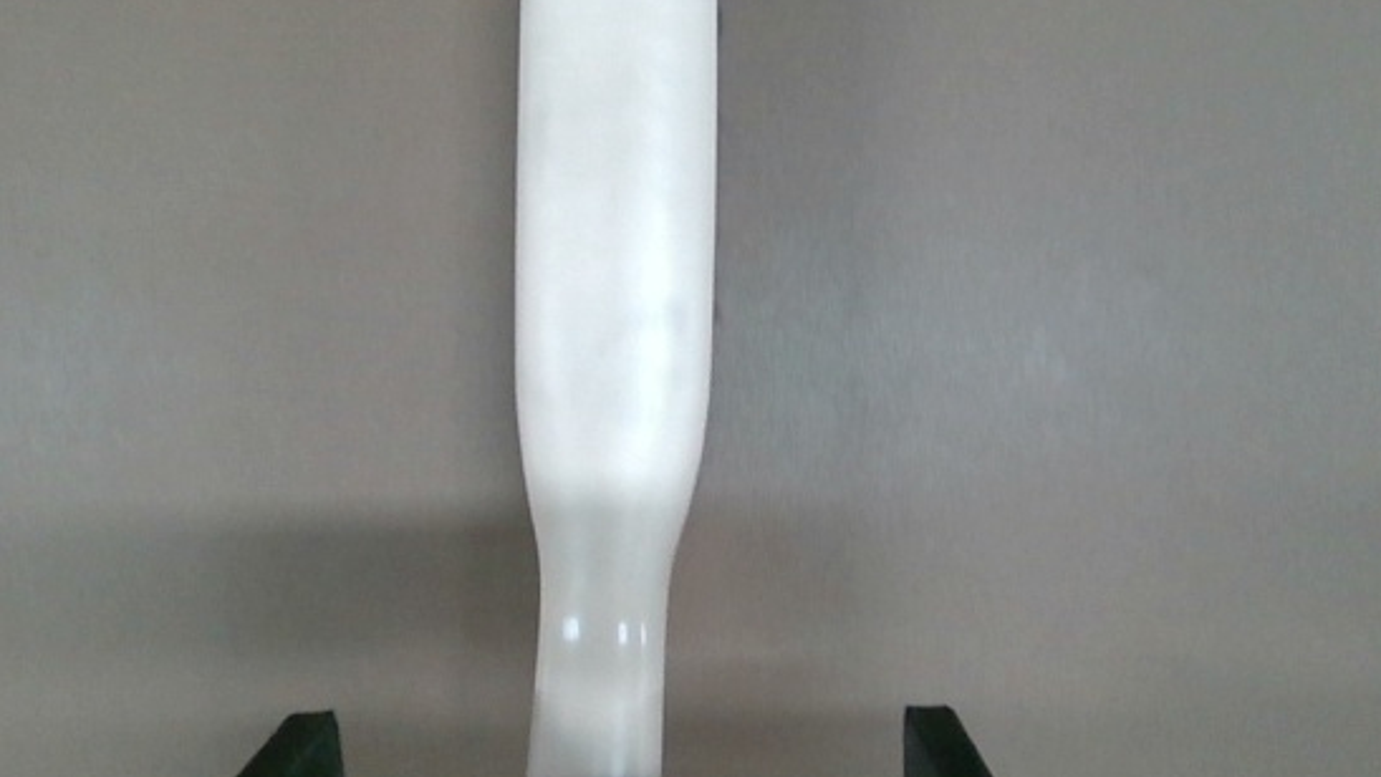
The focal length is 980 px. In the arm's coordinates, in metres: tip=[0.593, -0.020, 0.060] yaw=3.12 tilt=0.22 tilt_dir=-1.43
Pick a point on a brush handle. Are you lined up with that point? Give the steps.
Brush handle: at (612, 271)
Where the gripper would land: (630, 710)
Gap right in the picture ≈ -0.002 m
Gap up in the picture ≈ 0.080 m
Picture right, in the arm's axes = (cos(yaw), sin(yaw)) = (cos(3.12), sin(3.12)) = (-1.000, 0.022)
Picture up, in the arm's axes = (-sin(yaw), cos(yaw)) = (-0.022, -1.000)
Move = gap right × picture right + gap up × picture up = -0.002 × (-1.000, 0.022) + 0.080 × (-0.022, -1.000) = (0.000, -0.080) m
New position = tip + move = (0.593, -0.020) + (0.000, -0.080) = (0.593, -0.100) m
Distance to move = √(0.000² + (-0.080)²) = 0.080 m
Lined up (within 0.02 m)? 0.080 ≥ 0.02, so no
